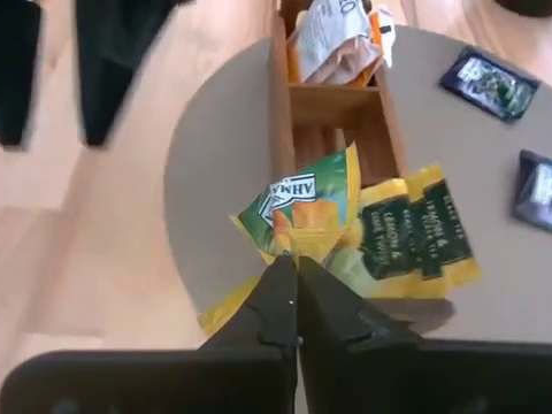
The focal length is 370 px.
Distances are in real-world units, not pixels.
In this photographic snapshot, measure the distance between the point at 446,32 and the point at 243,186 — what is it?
288mm

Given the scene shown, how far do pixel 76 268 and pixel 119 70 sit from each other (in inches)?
5.40

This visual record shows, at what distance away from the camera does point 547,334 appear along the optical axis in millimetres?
242

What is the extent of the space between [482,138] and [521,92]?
7.5 cm

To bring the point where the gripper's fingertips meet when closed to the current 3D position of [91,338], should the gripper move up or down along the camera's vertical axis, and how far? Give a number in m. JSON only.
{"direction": "down", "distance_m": 0.056}

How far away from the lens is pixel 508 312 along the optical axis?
9.69 inches

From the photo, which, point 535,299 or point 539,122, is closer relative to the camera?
point 535,299

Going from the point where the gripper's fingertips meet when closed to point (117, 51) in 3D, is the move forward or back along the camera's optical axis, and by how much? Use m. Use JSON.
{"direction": "forward", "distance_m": 0.031}

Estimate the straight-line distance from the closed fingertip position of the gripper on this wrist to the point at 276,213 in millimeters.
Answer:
30

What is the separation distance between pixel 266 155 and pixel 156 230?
0.098 meters

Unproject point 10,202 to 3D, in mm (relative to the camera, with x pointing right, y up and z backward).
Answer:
(-178, 3, -240)

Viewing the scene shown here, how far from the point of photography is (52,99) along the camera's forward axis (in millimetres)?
287

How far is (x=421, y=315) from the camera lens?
0.171 m

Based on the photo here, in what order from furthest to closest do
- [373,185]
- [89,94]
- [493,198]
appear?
[493,198], [373,185], [89,94]

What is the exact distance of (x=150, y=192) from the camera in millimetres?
257

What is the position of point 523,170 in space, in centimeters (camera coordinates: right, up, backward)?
(19.3, 2.8, -29.9)

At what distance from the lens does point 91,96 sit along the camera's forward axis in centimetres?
14.0

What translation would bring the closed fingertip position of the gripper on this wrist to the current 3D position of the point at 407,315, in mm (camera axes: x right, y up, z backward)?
(54, -30, -61)

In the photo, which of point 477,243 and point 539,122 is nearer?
point 477,243

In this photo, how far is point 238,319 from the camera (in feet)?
0.221

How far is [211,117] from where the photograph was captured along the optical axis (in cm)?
29.7

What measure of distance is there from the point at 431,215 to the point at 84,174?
227 millimetres

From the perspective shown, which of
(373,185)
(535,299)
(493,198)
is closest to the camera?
(373,185)

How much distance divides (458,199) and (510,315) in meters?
0.087

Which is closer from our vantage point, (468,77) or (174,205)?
(174,205)

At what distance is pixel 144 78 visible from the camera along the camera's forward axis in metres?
0.310

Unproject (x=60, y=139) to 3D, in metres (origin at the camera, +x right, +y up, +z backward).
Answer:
(-0.161, 0.050, -0.270)
